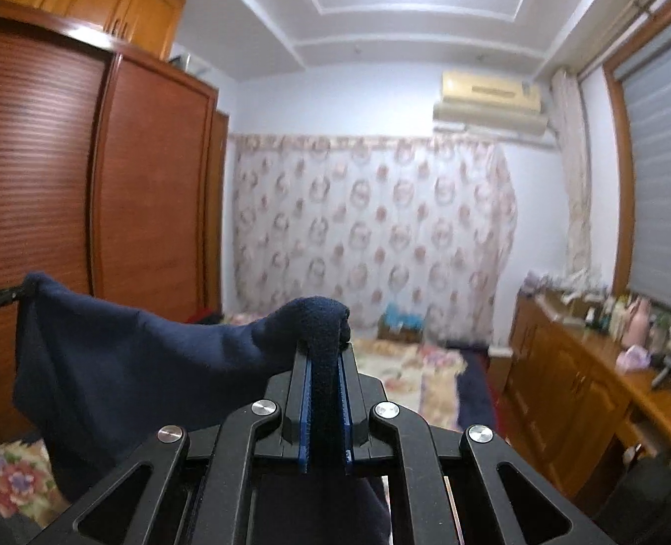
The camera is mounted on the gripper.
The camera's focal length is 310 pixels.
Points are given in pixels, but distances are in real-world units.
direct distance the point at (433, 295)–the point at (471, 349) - 0.51 m
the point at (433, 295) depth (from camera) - 2.25 m
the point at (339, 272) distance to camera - 2.41 m
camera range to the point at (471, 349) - 2.08 m
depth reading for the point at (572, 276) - 1.48 m
